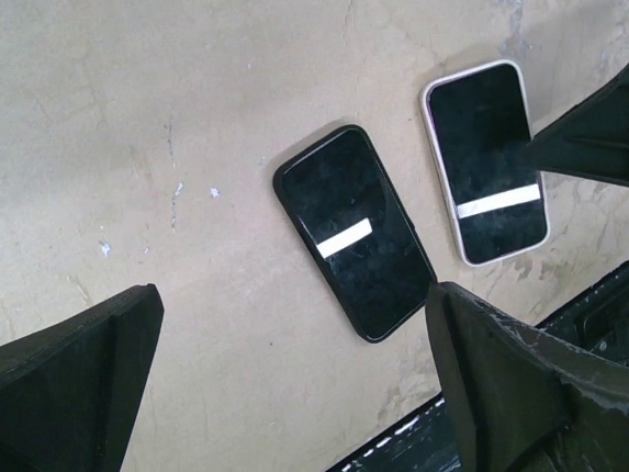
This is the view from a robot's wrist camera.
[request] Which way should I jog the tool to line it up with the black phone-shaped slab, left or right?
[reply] right
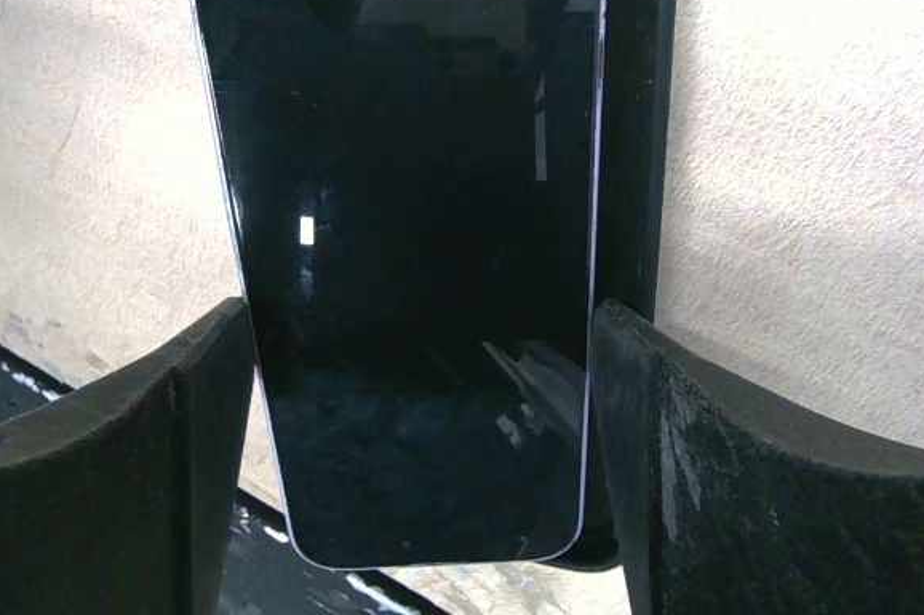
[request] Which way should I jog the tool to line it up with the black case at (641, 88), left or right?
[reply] right
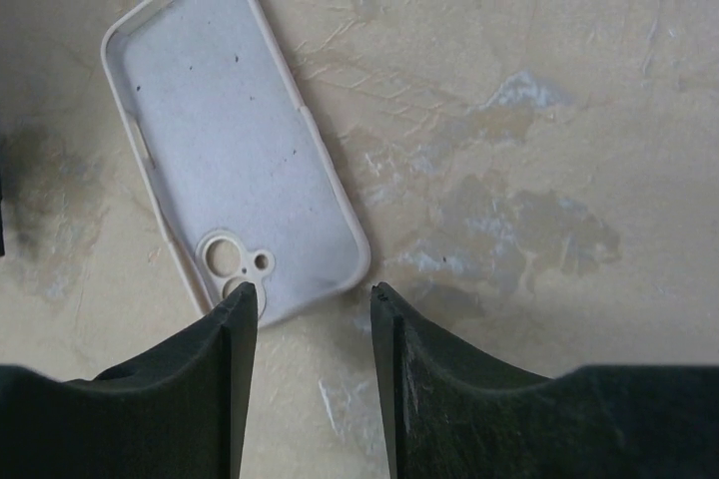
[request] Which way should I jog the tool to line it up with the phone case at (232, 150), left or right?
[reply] left
